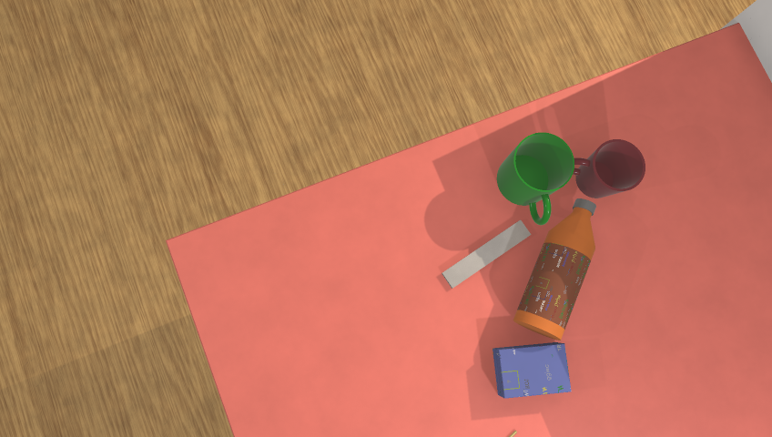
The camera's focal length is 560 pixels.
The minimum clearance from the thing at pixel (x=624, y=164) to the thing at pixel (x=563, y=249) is 19 millimeters.
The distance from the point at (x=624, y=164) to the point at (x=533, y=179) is 130 millimeters.
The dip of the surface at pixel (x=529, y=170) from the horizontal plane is 0°.
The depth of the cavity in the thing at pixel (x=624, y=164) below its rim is 76 millimeters.
